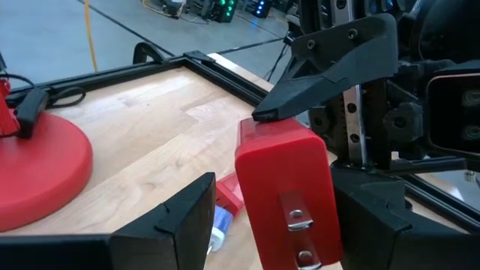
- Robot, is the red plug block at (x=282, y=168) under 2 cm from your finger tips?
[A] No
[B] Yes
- A
